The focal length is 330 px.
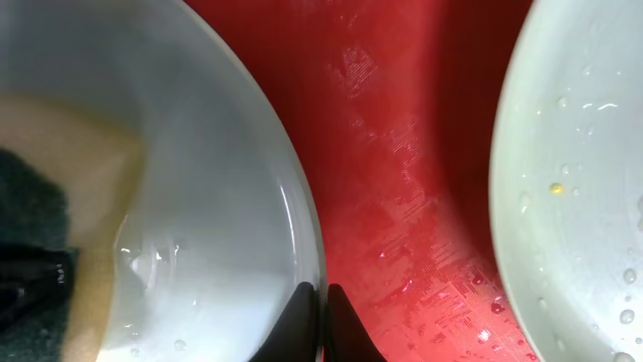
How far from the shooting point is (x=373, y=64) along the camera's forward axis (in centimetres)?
9.2

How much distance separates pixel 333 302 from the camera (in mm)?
79

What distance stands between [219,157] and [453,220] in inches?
2.91

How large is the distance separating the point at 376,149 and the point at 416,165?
1.3cm

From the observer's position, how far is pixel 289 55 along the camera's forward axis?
0.309ft

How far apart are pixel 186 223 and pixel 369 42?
0.262 feet

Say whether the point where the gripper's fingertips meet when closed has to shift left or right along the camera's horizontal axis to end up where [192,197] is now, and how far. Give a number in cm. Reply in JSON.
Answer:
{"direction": "left", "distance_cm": 4.0}

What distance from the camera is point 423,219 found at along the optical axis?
0.099 meters

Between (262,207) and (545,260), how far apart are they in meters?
0.083

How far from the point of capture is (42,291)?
0.330 ft

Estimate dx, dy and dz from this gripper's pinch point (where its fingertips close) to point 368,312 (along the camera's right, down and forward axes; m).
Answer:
(0.017, 0.010, 0.014)

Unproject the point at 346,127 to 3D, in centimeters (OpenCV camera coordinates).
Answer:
(0.8, -1.6, 9.7)

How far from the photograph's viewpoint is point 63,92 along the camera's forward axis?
0.102m

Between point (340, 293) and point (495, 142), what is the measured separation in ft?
0.189

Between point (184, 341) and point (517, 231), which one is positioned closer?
point (517, 231)

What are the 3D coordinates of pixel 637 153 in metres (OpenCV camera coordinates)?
(0.081, -0.007, 0.082)

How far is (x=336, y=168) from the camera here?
0.100 m

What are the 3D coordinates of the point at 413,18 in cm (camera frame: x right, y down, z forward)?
(2.6, -4.3, 8.7)

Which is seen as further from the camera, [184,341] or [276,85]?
[184,341]

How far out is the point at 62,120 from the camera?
0.104m

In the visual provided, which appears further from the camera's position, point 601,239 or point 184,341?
point 184,341

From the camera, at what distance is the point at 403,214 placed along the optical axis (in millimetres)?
100

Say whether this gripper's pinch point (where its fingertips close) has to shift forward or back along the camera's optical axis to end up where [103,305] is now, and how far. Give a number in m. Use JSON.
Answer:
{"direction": "forward", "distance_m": 0.023}

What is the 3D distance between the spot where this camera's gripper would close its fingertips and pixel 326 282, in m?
0.013

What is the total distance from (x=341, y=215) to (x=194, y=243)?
50 mm
